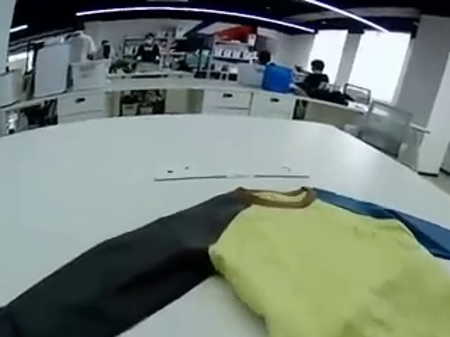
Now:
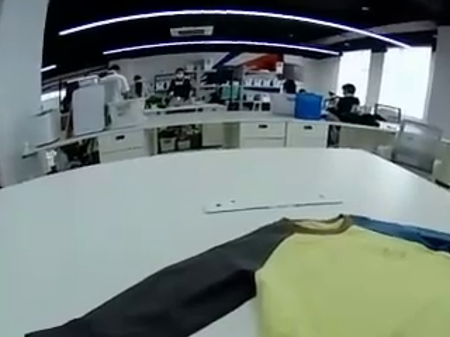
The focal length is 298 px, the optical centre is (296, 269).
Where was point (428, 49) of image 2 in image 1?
[407, 36]
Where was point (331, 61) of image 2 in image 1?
[305, 37]
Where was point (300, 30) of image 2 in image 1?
[278, 3]
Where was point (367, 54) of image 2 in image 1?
[343, 34]
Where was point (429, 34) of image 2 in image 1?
[411, 21]
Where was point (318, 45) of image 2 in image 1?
[294, 21]
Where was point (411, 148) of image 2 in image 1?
[378, 129]
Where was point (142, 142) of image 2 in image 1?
[103, 105]
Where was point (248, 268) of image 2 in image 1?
[199, 246]
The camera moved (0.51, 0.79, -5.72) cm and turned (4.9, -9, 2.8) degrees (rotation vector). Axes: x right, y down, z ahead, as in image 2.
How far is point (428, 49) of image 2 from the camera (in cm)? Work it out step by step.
In image 1: (407, 36)
Lens distortion: too large to triangulate
Depth ≈ 415.9 cm
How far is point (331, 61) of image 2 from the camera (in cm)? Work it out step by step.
In image 1: (305, 37)
Lens distortion: too large to triangulate
Depth ≈ 594.4 cm
